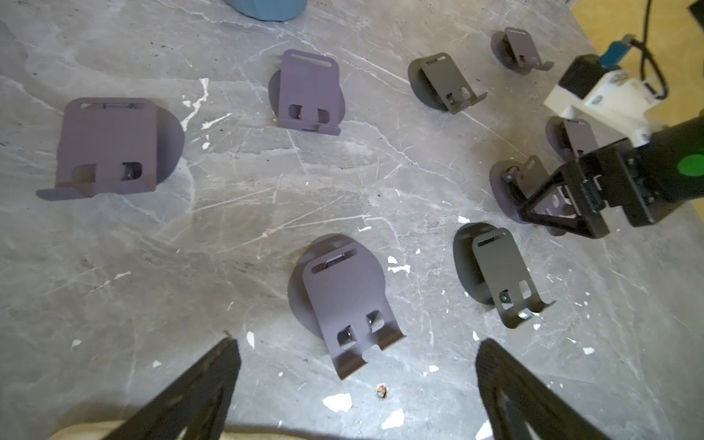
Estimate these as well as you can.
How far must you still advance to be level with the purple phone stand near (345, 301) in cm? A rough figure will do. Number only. 8
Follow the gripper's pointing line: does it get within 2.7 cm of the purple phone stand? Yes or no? no
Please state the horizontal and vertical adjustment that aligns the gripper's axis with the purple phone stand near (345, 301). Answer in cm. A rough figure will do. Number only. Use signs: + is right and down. -1, 6
